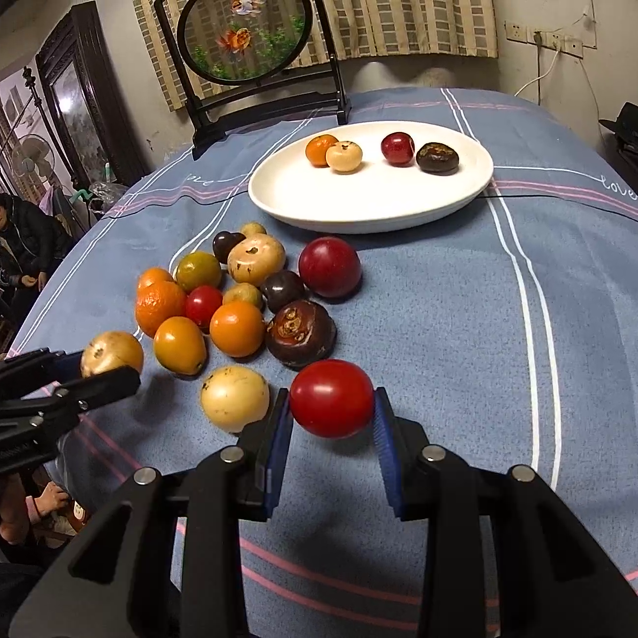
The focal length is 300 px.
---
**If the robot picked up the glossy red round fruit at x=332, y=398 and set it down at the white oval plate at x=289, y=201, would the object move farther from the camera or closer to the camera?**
Farther.

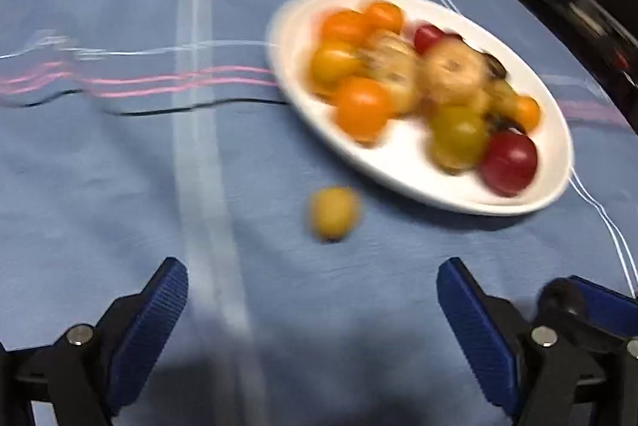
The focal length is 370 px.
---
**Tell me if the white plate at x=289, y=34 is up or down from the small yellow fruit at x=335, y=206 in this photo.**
Up.

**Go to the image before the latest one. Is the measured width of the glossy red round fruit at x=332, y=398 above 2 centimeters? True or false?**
True.

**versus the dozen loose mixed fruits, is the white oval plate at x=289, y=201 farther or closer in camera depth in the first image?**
Farther.

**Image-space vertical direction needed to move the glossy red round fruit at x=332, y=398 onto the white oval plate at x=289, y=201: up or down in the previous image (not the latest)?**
Up.

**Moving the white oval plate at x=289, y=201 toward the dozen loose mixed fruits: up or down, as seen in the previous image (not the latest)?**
Down.

